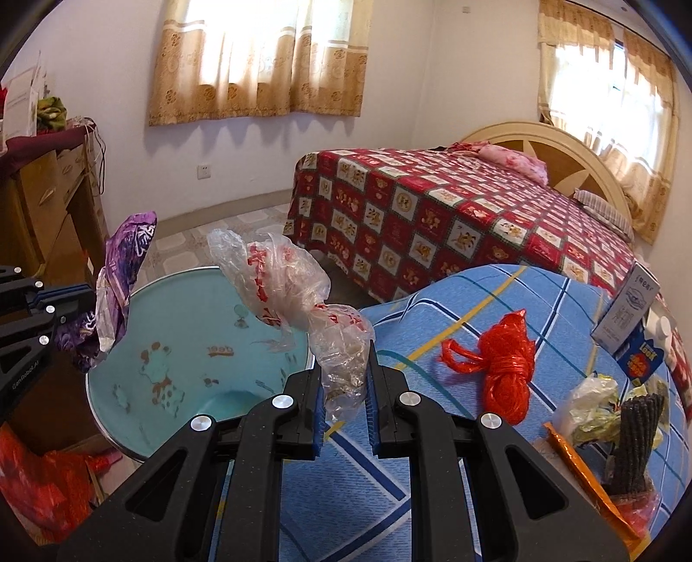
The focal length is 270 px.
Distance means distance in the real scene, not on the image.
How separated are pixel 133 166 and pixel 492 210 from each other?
1.685m

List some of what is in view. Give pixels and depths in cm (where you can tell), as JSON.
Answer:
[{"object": "pale bag", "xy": [592, 402]}, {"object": "blue checked cloth", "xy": [360, 493], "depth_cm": 11.5}, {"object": "orange wrapper", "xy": [579, 467]}, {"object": "red patchwork cover", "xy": [432, 208], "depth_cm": 65.9}, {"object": "red bag", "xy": [39, 476]}]

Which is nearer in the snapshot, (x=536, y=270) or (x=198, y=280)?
(x=198, y=280)

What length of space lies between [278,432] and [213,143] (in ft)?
5.667

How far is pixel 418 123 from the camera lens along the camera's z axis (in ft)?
8.093

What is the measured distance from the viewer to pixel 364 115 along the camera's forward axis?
1.981 m

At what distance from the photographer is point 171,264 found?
1210mm

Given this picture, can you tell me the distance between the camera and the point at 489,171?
132.7 cm

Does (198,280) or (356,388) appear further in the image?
(198,280)

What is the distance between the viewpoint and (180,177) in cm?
130.1

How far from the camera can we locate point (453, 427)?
63 millimetres

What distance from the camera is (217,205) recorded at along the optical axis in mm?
1589

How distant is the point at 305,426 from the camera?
0.217ft

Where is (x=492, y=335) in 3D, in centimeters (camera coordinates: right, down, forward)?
(11.6, 4.0, 18.1)

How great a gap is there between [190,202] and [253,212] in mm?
474

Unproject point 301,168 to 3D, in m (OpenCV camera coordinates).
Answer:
(-0.167, -0.475, 1.018)

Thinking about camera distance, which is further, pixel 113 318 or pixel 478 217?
pixel 478 217

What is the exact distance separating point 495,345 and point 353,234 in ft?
2.589
